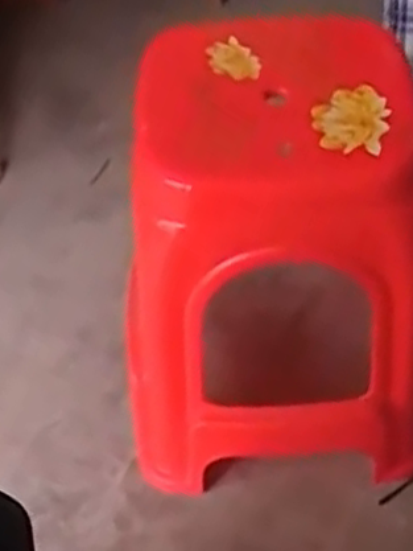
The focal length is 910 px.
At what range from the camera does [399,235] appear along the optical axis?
923 mm

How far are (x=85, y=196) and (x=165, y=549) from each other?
0.701 m

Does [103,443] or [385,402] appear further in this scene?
[103,443]

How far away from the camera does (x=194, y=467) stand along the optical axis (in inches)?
45.48

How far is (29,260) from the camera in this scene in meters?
1.591

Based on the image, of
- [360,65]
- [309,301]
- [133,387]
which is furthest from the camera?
[309,301]

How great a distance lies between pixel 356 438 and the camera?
1105 mm

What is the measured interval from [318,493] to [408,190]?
47.3 cm

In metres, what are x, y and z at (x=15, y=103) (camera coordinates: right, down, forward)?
(-0.362, -0.321, 1.802)

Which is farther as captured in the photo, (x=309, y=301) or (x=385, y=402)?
(x=309, y=301)

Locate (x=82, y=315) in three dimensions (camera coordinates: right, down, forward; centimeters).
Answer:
(-19.6, 6.4, 145.2)

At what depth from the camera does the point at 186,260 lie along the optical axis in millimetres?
967

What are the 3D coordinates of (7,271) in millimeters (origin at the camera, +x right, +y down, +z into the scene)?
(-342, -4, 1595)

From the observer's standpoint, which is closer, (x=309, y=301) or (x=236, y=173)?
(x=236, y=173)

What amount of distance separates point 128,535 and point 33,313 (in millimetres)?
461

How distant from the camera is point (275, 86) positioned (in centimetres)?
103.4

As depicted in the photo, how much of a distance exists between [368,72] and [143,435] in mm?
537

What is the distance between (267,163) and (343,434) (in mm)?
366

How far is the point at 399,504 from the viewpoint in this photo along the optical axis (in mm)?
1157

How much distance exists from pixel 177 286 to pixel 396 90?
31.5 cm

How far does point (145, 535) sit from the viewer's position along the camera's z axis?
118.2 centimetres

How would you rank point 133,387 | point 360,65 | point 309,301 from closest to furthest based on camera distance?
1. point 360,65
2. point 133,387
3. point 309,301

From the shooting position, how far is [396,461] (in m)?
1.172
